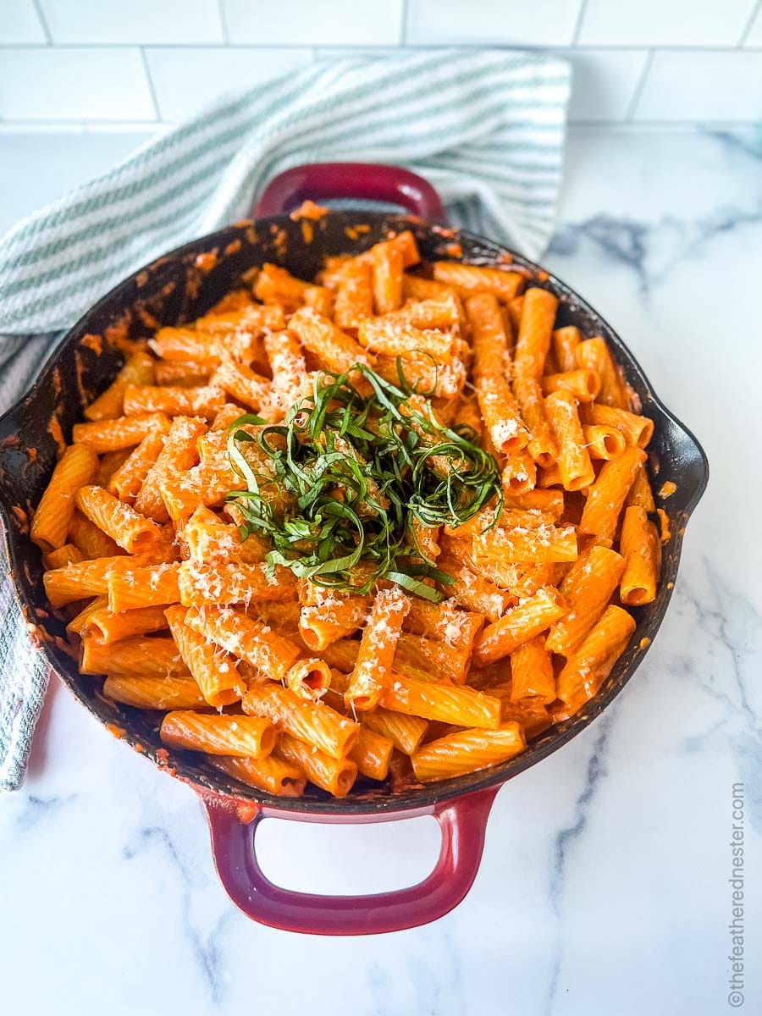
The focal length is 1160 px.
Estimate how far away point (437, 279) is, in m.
0.583
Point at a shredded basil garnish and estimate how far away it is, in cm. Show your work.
Pixel: (357, 482)
Endpoints: (242, 477), (499, 488)
Apparent size = sqrt((499 - 242)**2 + (488 - 477)**2) = 257 px
True size ~ 10.8 cm
Depth = focal length * true size / apparent size = 1160 * 10.8 / 257 = 48.7 cm
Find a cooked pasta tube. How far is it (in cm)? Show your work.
Pixel: (377, 647)
Endpoints: (359, 709), (396, 586)
Apparent size = sqrt((396 - 359)**2 + (709 - 586)**2) = 128 px
True size ~ 5.0 cm
Depth = focal length * true size / apparent size = 1160 * 5.0 / 128 = 45.3 cm
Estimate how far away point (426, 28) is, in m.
0.633
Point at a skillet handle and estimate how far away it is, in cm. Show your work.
Pixel: (352, 908)
Endpoints: (224, 887), (477, 867)
Apparent size = sqrt((477 - 224)**2 + (887 - 867)**2) = 254 px
True size ~ 9.5 cm
Depth = focal length * true size / apparent size = 1160 * 9.5 / 254 = 43.4 cm
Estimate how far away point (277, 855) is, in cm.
48.6
